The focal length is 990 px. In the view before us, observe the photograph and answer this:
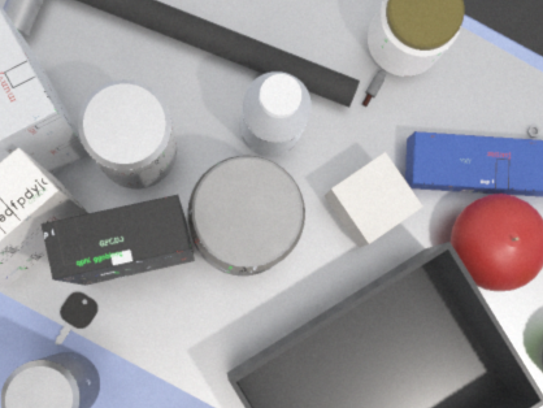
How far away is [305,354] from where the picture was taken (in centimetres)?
81.8

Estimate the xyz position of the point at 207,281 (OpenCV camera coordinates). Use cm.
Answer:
(-5.3, 6.4, 82.3)

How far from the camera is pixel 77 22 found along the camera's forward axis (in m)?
0.839

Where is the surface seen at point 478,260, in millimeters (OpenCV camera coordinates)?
(164, 45, 774)

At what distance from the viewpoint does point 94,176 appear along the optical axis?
826 mm

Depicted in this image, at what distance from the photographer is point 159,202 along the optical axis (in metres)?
0.658

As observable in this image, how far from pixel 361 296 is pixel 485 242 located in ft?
0.365

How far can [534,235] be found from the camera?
77.1cm

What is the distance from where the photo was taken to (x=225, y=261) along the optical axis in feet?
2.344

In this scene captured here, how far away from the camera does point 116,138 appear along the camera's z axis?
70.8cm

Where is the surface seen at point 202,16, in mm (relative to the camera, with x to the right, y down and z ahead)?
(-59, -160, 846)

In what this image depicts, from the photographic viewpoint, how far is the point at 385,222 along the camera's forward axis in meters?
0.783

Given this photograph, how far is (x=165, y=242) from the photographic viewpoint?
25.80 inches
